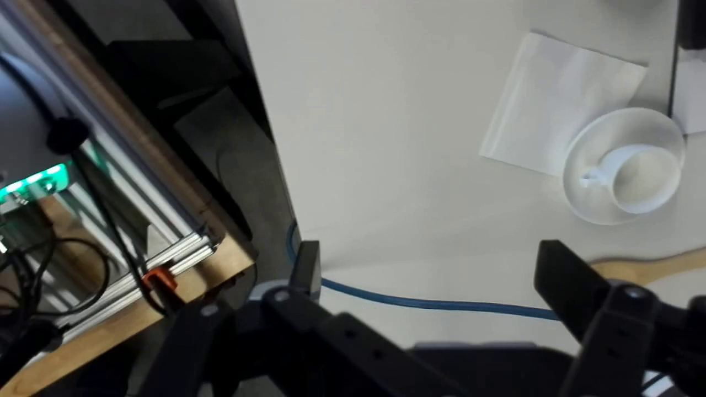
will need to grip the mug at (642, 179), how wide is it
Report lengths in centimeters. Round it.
8 centimeters

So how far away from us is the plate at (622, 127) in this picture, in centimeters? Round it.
39 centimeters

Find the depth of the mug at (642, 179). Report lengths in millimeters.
412 millimeters

